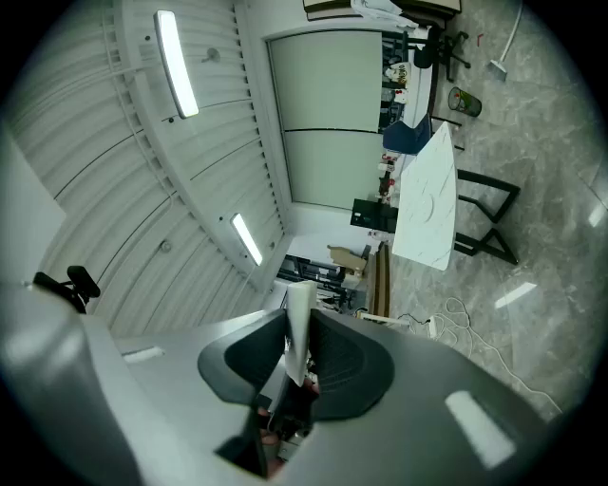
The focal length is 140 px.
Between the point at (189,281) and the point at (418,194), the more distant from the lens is the point at (189,281).
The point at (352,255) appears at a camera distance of 4.42 m.
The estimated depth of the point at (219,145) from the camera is 1.74 m.
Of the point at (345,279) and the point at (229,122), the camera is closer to the point at (229,122).
